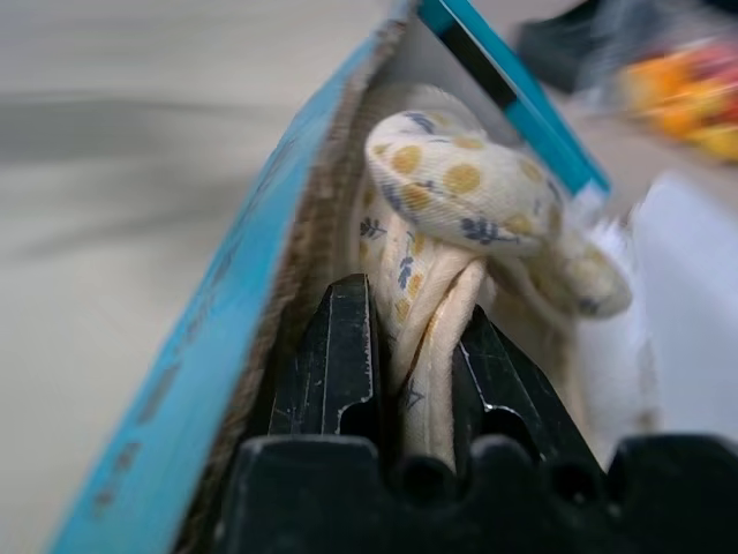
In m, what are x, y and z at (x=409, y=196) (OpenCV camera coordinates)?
(0.008, -0.013, 0.074)

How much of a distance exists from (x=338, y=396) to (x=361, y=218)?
51 mm

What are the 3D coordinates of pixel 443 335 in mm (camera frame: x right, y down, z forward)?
(13, 9, 74)

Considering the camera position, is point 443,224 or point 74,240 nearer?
point 443,224

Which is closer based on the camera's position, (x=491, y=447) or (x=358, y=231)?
(x=491, y=447)

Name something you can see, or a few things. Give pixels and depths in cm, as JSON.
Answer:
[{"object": "shoe", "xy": [450, 201], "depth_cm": 7.1}]

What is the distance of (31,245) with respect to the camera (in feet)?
0.752

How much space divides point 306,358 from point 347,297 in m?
0.017

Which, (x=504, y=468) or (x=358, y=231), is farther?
(x=358, y=231)

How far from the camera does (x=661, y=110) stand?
339 mm

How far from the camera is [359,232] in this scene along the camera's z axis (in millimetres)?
103

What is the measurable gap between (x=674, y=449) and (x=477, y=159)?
49 mm

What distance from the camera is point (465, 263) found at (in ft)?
0.247

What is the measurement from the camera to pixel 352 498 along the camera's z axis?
55mm

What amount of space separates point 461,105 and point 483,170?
5.0 cm

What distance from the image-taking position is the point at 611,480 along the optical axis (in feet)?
0.200

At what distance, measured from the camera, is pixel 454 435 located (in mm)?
71

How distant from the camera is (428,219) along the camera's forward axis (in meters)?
0.074
